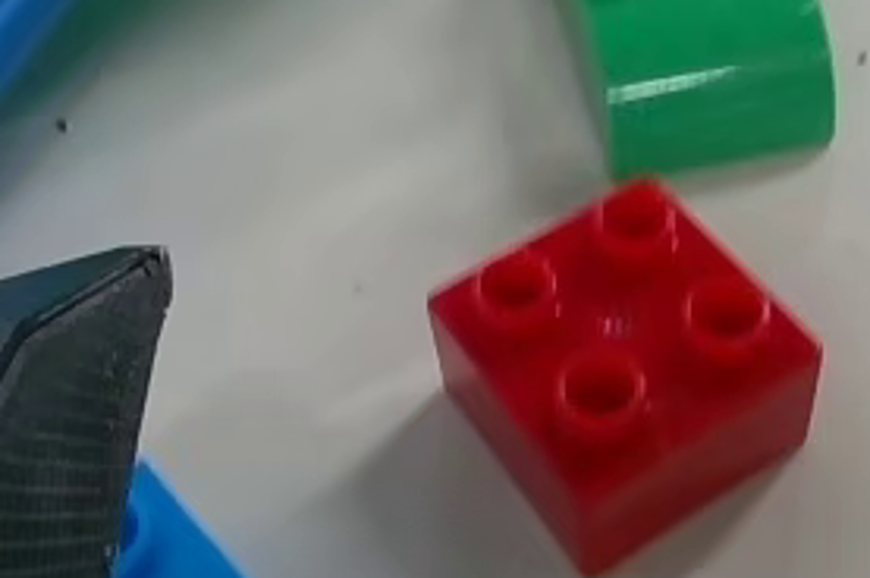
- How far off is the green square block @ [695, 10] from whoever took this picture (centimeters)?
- That's 17.1 centimeters.
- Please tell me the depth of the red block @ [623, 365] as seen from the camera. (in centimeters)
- Depth: 12.6 centimeters.
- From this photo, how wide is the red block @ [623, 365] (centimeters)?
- Approximately 3.3 centimeters.
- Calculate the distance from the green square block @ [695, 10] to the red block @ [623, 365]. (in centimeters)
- It comes to 6.4 centimeters.
